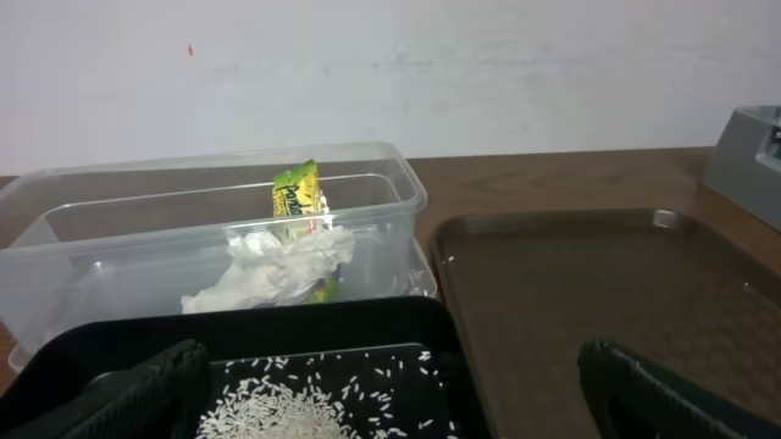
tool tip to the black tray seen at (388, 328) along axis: 6 inches.
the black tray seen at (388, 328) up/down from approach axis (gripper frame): Down 5 inches.
